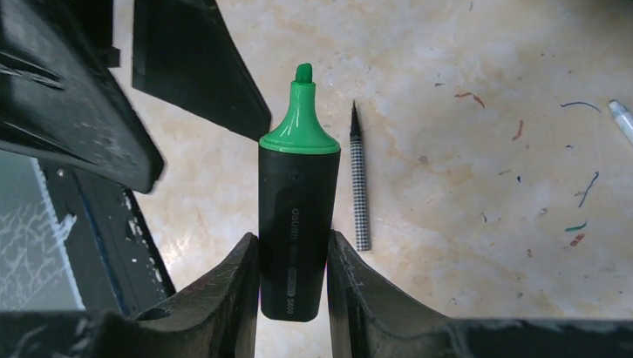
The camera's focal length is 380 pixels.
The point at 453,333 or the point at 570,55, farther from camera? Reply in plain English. I'd go with the point at 570,55.
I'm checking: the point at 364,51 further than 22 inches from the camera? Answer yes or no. No.
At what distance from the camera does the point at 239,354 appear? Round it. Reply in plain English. Approximately 3 inches.
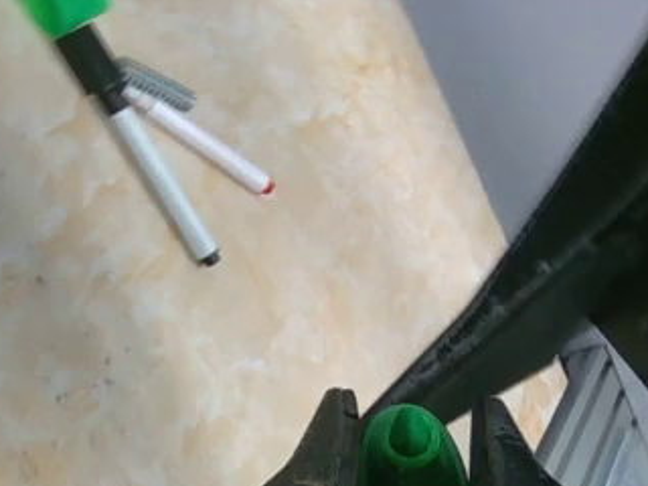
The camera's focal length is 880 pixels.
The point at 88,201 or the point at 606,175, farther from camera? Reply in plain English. I'd go with the point at 88,201.
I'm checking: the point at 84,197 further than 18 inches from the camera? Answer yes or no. No.
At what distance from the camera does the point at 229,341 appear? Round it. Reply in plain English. Approximately 15 inches.
